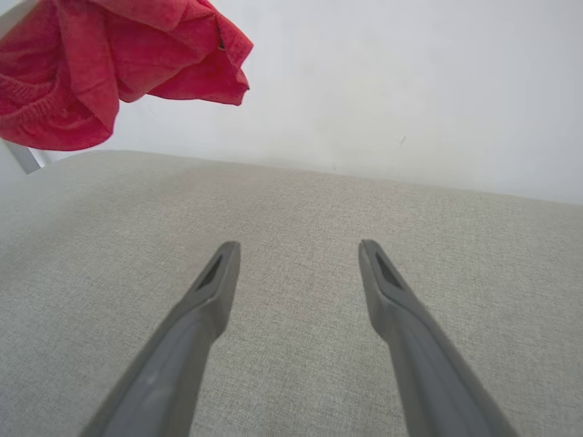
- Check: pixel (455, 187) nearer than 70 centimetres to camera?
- Yes
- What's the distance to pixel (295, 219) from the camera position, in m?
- About 0.304 metres
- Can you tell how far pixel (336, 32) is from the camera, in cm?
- About 41.8 centimetres
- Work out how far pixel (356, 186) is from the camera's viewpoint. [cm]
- About 36.4 centimetres
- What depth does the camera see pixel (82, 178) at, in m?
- About 0.444 metres
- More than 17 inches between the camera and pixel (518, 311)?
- No
